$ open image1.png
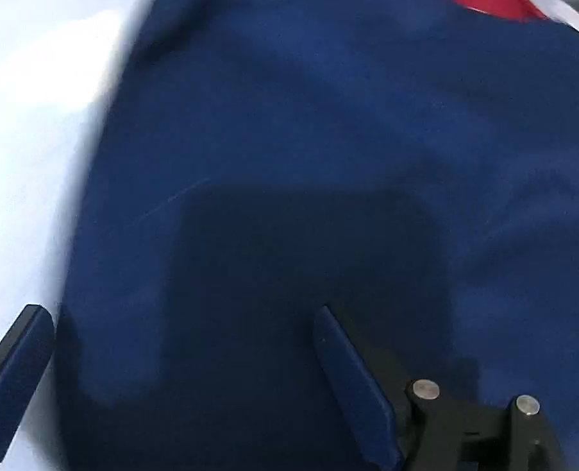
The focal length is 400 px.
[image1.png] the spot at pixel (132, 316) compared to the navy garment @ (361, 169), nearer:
the spot at pixel (132, 316)
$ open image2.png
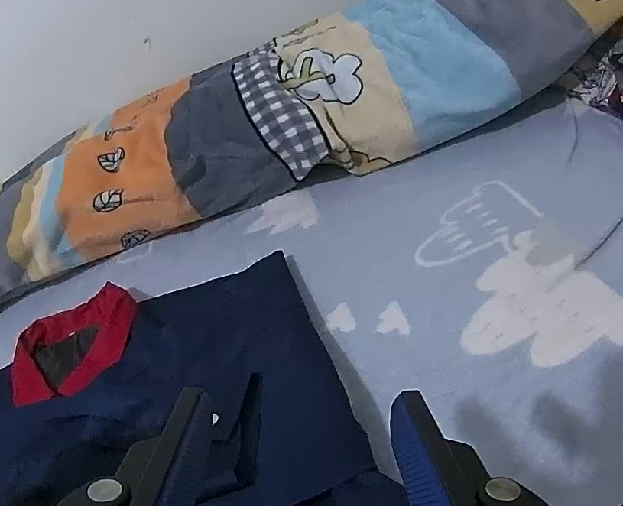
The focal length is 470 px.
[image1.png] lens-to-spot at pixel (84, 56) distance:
16.7 cm
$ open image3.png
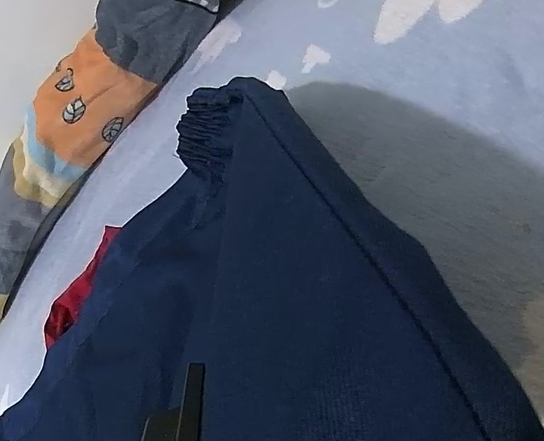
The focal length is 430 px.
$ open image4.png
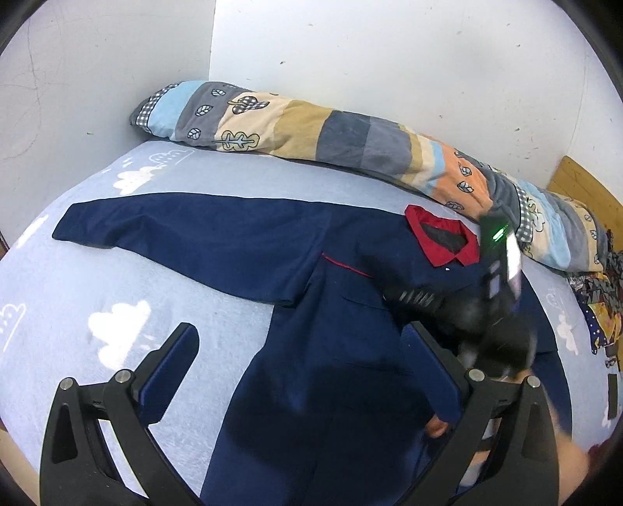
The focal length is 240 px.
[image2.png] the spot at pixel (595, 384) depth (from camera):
23.8 cm
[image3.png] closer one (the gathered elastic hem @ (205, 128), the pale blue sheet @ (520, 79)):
the pale blue sheet
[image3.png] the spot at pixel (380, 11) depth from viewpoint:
26.6 cm
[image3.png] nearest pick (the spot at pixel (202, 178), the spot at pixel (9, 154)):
the spot at pixel (202, 178)
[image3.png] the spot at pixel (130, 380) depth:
24.4 cm
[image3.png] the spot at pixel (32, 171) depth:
55.7 cm
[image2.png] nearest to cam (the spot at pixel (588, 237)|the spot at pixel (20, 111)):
the spot at pixel (588, 237)
